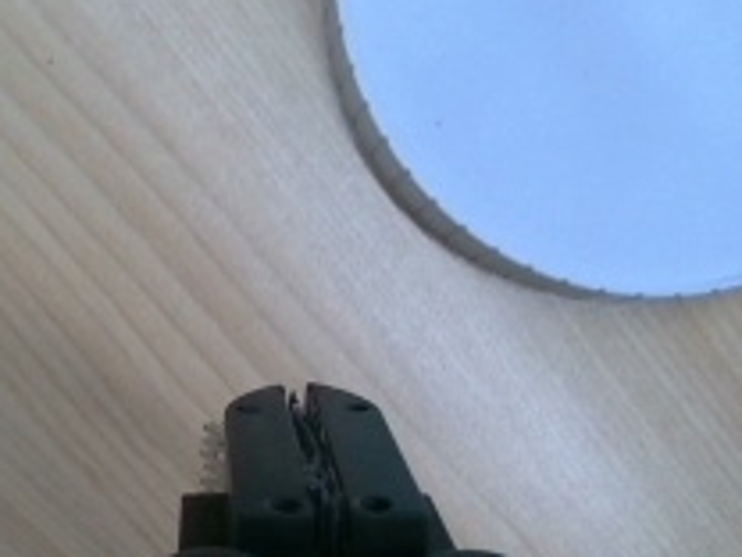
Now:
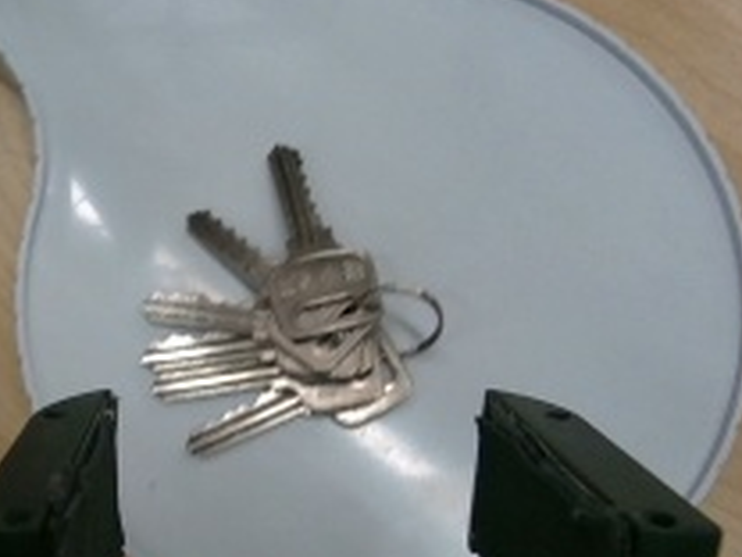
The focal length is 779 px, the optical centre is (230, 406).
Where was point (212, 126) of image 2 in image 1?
out of view
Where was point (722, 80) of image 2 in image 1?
out of view
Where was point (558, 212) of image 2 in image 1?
out of view
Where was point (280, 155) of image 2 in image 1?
out of view
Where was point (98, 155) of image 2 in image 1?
out of view
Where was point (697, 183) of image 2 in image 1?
out of view
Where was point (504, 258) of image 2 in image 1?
out of view
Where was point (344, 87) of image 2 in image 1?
out of view
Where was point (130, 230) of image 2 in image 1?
out of view
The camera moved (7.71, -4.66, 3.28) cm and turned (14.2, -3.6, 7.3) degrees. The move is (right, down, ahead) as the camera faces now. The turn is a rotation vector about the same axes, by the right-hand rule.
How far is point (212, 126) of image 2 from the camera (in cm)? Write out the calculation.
In image 1: out of view, so can't triangulate
Depth ~ 19.3 cm
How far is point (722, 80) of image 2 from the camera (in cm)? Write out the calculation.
In image 1: out of view, so can't triangulate
Depth ~ 19.9 cm
